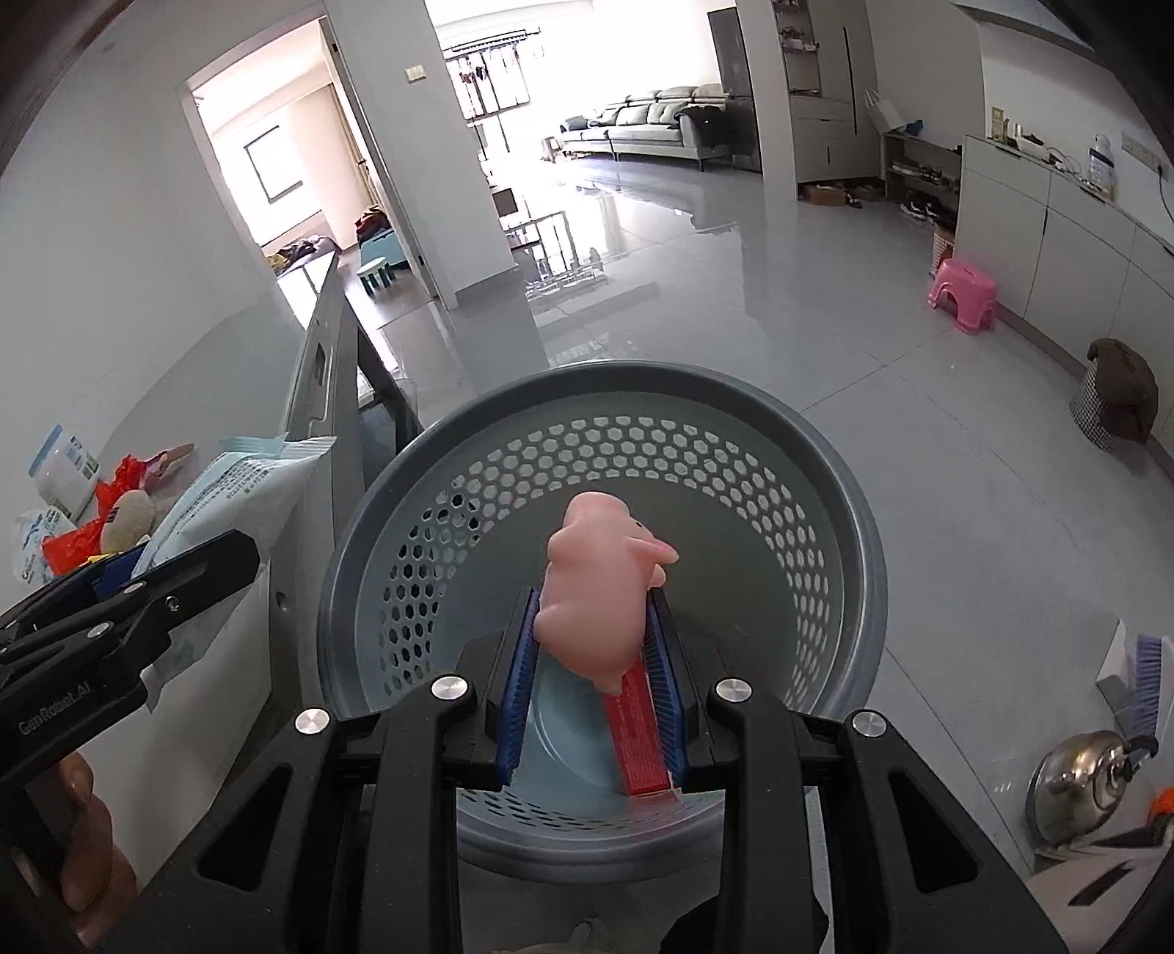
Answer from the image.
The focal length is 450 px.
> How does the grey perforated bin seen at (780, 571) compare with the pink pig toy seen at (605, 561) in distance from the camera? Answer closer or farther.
farther
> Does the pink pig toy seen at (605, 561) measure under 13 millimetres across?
no
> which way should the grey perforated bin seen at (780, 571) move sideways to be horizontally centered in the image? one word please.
left
